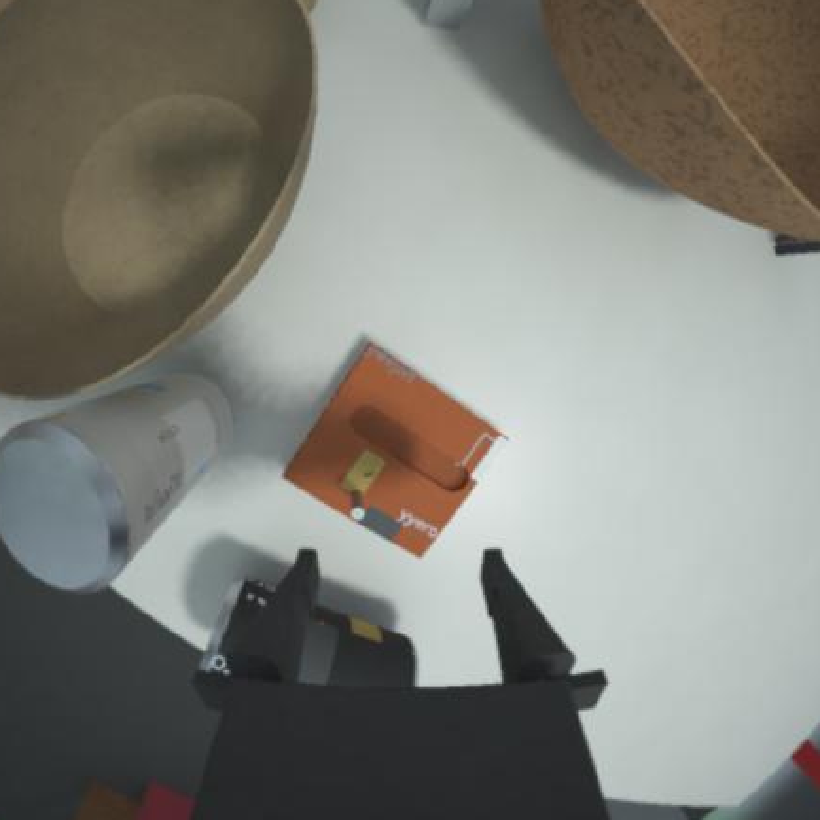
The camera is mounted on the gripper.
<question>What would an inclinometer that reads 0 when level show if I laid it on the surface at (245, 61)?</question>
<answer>approximately 74 degrees</answer>
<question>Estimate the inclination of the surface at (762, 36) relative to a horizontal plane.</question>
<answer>approximately 64 degrees</answer>
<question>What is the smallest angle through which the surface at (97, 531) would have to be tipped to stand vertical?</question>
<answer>approximately 89 degrees</answer>
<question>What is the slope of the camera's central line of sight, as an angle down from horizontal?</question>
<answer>approximately 77 degrees</answer>
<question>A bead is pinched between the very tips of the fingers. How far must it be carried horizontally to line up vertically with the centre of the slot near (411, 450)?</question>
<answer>approximately 3 cm</answer>
